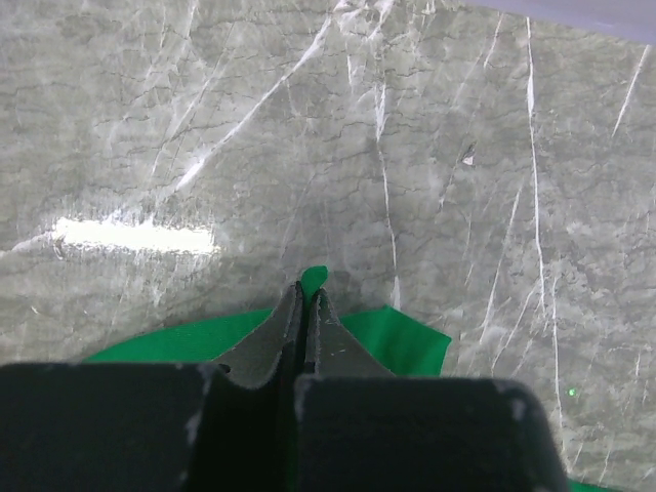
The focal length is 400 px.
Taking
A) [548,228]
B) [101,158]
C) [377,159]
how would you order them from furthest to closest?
[548,228]
[377,159]
[101,158]

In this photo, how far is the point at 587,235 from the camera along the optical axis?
0.258 m

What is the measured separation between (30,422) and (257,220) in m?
0.187

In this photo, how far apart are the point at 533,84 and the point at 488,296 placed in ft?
0.441

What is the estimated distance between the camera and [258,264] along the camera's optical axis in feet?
0.706

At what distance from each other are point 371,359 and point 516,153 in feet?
0.692

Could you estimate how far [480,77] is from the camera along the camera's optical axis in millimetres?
239

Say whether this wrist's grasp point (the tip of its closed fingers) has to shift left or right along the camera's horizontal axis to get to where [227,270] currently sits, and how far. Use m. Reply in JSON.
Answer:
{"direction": "left", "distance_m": 0.047}

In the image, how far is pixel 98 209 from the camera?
0.198 metres

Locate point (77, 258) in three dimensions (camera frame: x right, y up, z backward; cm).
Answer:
(-12.3, -0.5, -19.7)

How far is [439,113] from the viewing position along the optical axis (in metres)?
0.234

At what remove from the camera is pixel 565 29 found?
9.84 inches

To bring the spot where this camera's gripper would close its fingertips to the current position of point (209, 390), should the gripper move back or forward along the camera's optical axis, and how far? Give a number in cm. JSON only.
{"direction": "back", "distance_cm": 11.1}

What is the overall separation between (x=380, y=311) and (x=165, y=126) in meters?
0.152

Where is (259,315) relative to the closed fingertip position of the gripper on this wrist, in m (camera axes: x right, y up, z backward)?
(-0.030, -0.018, -0.065)

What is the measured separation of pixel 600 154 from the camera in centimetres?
25.8

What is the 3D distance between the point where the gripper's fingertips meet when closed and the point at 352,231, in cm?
8.3

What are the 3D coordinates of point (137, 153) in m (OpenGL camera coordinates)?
(-0.095, 0.048, -0.201)

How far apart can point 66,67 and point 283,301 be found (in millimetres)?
169

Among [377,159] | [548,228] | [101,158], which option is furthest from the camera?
[548,228]

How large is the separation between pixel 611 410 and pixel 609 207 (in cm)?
13.6

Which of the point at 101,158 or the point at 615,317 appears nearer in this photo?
the point at 101,158

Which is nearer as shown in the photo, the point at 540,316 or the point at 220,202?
the point at 220,202

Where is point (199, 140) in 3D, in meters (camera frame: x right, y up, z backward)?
(-0.066, 0.056, -0.207)

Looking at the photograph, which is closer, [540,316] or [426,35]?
[426,35]

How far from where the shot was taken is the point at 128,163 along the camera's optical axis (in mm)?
200

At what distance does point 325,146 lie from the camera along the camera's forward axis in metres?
0.221
